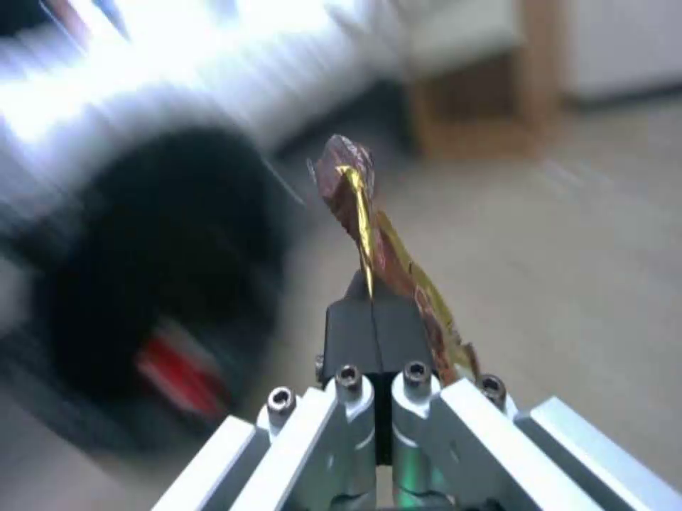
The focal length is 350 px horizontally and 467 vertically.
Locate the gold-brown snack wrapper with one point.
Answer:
(370, 226)

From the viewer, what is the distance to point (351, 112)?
115.8cm

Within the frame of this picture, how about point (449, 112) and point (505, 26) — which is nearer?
point (505, 26)

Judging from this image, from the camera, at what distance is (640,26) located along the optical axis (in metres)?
1.017

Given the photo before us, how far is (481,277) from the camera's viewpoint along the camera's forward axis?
71.3cm

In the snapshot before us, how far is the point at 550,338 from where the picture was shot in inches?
20.90

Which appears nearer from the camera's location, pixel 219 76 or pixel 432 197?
pixel 219 76

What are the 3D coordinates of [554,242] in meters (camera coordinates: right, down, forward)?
(0.438, -0.015, 0.715)

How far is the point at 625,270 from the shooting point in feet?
1.912

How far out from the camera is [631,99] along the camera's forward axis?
3.575ft

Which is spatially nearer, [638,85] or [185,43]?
[185,43]

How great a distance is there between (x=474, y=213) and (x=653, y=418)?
583 mm

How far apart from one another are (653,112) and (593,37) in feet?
0.817

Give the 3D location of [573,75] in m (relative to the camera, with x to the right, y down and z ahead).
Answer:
(0.773, -0.442, 1.154)

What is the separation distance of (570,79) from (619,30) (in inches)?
5.80

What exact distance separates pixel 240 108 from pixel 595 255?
800 mm

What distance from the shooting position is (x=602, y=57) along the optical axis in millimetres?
1101

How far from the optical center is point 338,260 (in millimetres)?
1010
